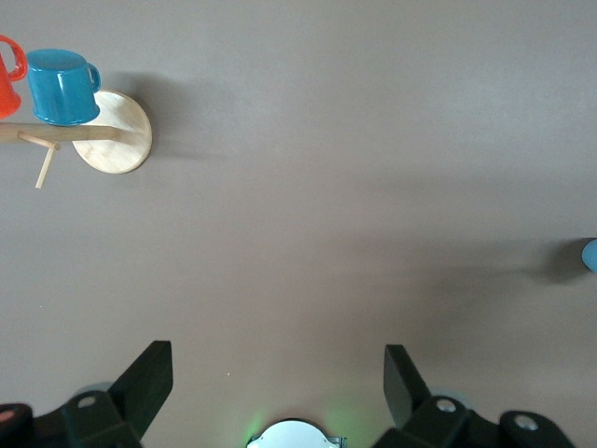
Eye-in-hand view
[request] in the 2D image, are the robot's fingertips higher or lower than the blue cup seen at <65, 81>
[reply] lower
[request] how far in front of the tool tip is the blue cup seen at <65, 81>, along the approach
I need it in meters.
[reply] roughly 0.284 m
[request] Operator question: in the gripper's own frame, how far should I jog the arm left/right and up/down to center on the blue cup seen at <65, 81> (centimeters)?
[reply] 27.2 cm to the left; 21.3 cm up
